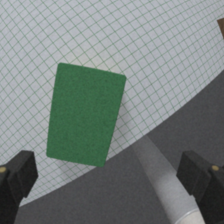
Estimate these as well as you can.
farther from camera (the point at (158, 145) vs the sponge at (84, 113)):
point at (158, 145)
camera-nearest of the point at (144, 223) and the point at (133, 110):
point at (133, 110)
distance from the point at (187, 31) to the sponge at (84, 113) (inches):
7.4
farthest of the point at (98, 150) and the point at (122, 193):
point at (122, 193)
range to the point at (43, 24) (inches):
6.1
